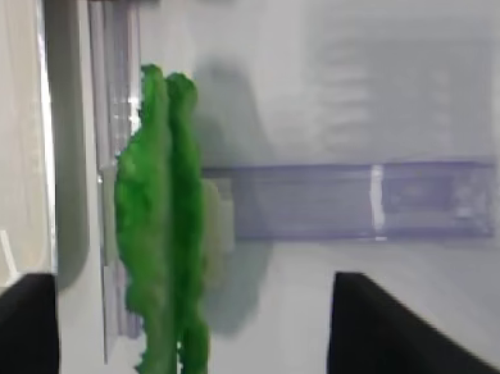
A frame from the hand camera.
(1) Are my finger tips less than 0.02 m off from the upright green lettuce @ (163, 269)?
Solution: No.
